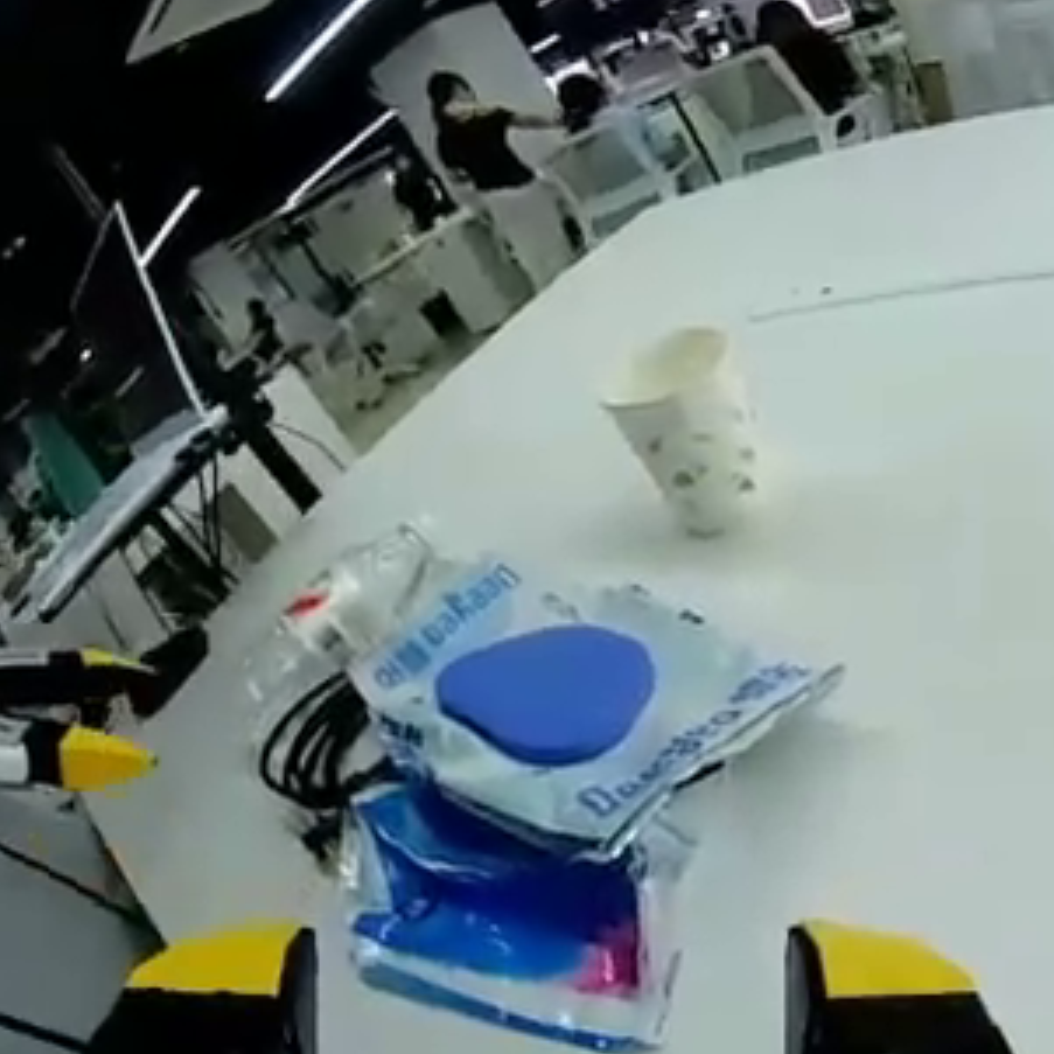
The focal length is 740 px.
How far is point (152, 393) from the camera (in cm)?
71.0
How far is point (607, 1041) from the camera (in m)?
0.187
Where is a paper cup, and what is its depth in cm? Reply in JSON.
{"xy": [681, 411], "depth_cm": 30.2}
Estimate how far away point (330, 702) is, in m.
0.394
